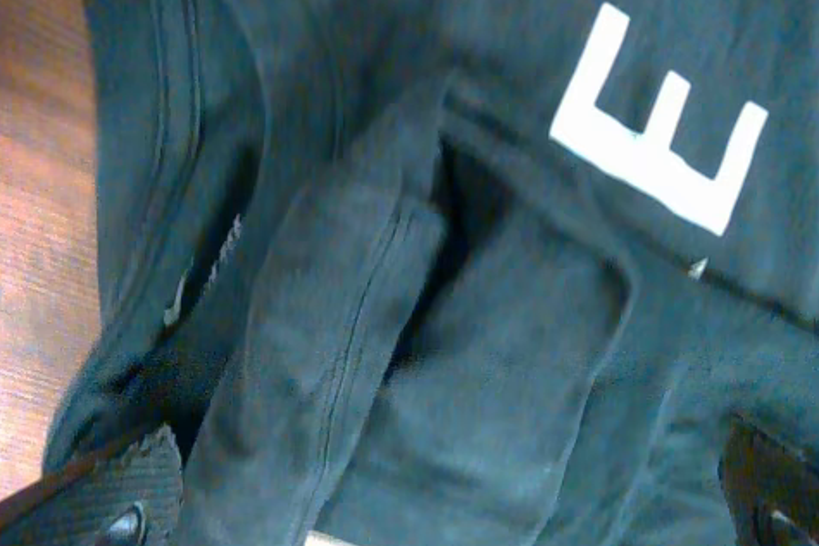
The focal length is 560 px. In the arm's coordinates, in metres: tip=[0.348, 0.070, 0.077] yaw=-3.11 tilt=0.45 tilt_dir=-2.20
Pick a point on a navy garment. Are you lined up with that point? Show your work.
Navy garment: at (337, 73)
Where the gripper would land: (390, 350)
Error right in the image ≈ -0.012 m
Error up in the image ≈ 0.078 m
Image right, in the arm's axes = (cos(yaw), sin(yaw)) = (cos(-3.11), sin(-3.11)) = (-1.000, -0.032)
Image up, in the arm's axes = (-sin(yaw), cos(yaw)) = (0.032, -1.000)
Move = error right · image right + error up · image up = -0.012 · (-1.000, -0.032) + 0.078 · (0.032, -1.000) = (0.014, -0.078) m
New position = tip + move = (0.348, 0.070) + (0.014, -0.078) = (0.362, -0.008) m
Distance to move = √(0.014² + (-0.078)²) = 0.079 m
Lined up (within 0.02 m)? 0.079 ≥ 0.02, so no
